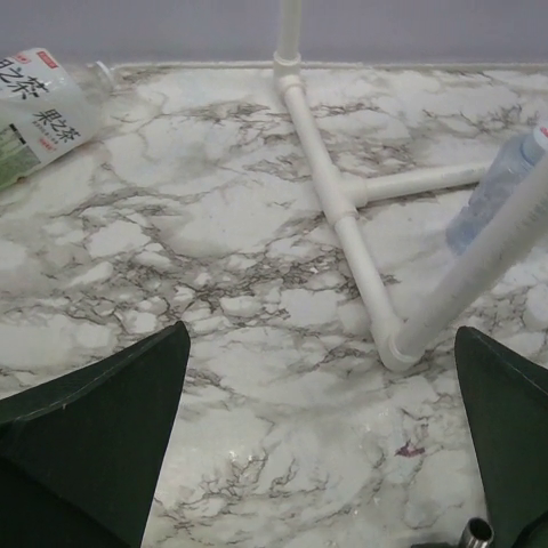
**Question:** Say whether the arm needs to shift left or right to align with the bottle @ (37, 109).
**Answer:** left

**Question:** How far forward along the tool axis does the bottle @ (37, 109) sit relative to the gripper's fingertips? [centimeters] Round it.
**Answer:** 32

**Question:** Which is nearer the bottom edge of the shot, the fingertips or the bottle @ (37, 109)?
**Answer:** the fingertips

